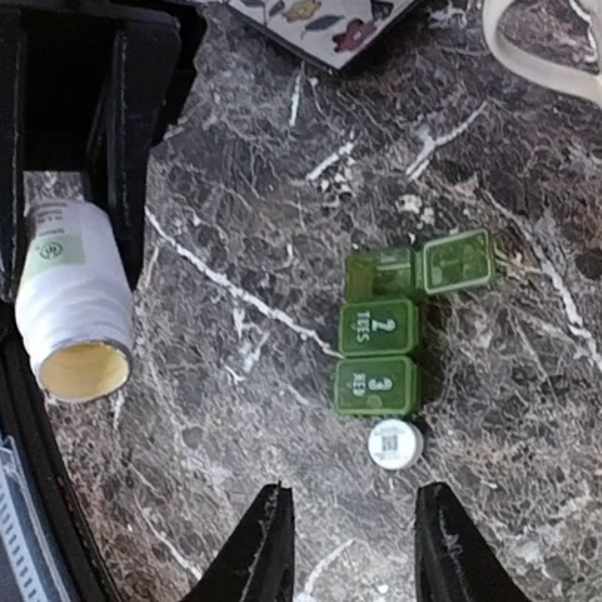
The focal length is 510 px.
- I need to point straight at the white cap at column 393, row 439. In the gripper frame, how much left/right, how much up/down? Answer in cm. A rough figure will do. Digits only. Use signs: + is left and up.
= (-2, -10)
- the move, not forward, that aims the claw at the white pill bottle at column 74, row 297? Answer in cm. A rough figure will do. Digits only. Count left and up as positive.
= (6, 4)
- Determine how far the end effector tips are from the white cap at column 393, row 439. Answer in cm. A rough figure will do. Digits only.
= 15
